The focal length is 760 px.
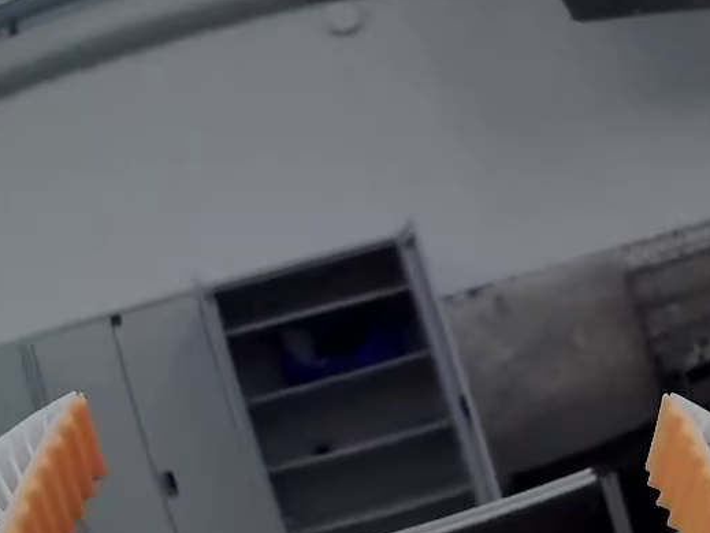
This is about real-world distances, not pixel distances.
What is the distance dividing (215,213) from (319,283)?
647 millimetres

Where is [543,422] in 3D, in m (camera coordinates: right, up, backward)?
(1.015, -0.841, -3.898)

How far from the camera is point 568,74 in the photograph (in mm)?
4204

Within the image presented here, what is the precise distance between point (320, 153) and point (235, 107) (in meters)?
0.532

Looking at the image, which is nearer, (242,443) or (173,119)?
(242,443)

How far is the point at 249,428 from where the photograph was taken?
11.152 feet

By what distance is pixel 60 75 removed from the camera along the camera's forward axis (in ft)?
12.629

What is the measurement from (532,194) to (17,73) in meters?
3.057

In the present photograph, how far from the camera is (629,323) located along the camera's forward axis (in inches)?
158.79

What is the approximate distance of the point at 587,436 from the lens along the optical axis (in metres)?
3.891

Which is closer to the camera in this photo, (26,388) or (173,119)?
(26,388)

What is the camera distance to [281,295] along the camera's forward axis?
3734 mm

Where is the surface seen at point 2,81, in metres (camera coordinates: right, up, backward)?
(-2.076, 1.100, -3.808)

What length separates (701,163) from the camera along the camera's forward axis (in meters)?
4.178

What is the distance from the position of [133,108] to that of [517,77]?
217.8cm

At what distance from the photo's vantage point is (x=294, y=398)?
3.671 metres

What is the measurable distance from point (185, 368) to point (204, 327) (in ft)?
0.707

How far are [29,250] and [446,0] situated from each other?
2.773 m

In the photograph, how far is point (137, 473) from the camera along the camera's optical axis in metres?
3.315

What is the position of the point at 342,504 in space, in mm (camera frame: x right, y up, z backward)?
(-67, -1175, -3575)

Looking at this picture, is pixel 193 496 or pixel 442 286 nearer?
pixel 193 496
